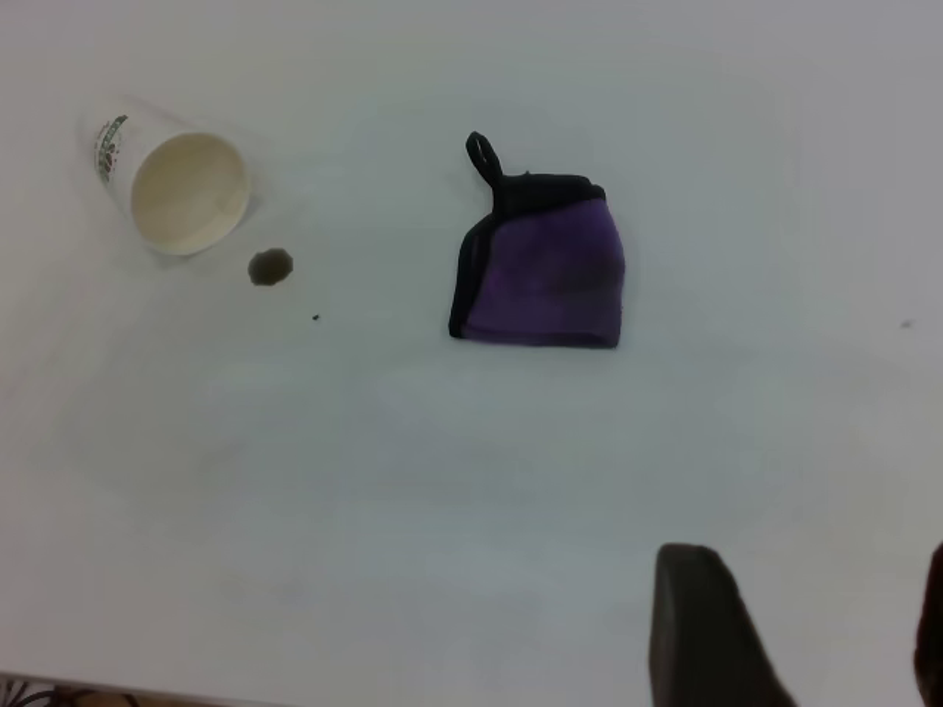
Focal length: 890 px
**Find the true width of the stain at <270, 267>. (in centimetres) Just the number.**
3.1

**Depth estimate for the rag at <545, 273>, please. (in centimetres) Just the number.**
56.9

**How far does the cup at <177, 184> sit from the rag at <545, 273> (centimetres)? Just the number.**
27.2

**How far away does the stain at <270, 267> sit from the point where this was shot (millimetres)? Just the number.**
616

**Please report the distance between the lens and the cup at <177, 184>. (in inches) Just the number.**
25.1

